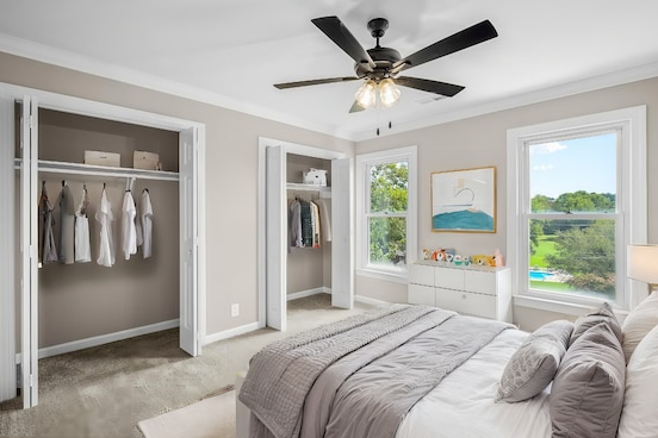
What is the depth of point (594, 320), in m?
1.824
